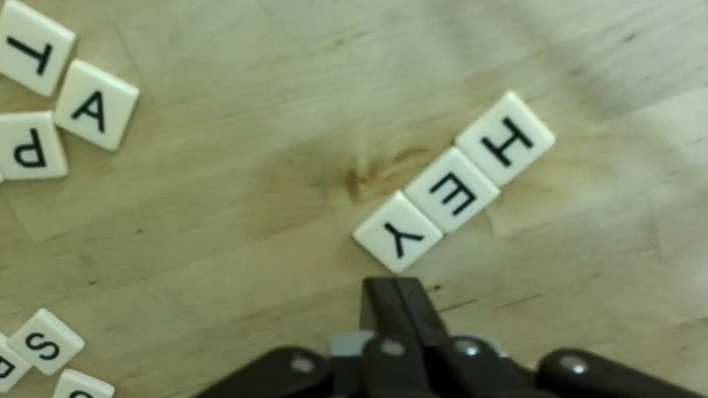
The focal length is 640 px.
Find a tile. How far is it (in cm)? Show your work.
Position in the image: (31, 45)
Edge pixels: (12, 78), (45, 16)
Apparent size = √((45 − 12)² + (78 − 16)²) = 70 px
True size ≈ 1.9 cm
Distance from the camera = focal length × true size / apparent size = 640 × 1.9 / 70 = 17.4 cm
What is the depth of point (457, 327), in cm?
19.9
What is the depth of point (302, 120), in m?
0.173
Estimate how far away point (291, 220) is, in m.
0.187
